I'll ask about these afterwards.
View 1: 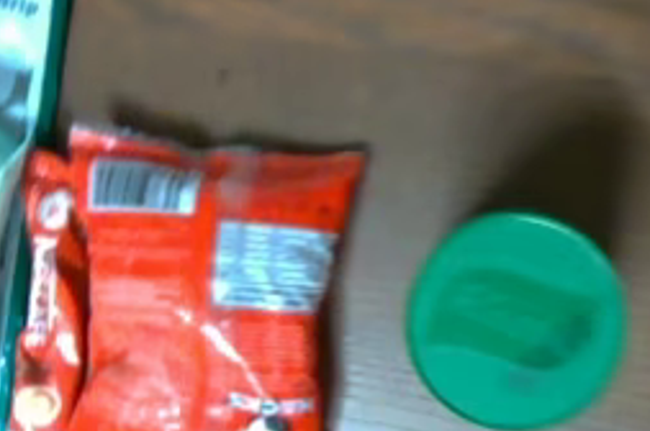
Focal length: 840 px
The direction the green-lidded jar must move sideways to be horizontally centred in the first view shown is left.
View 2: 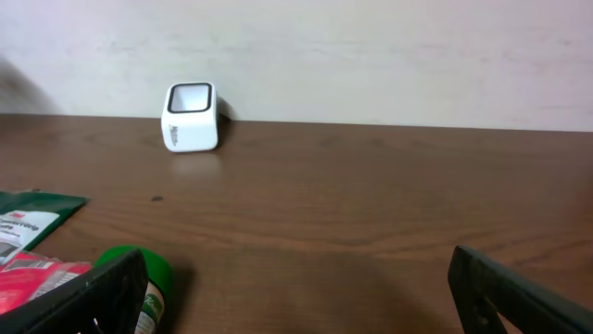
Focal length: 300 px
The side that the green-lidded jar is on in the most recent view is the left.
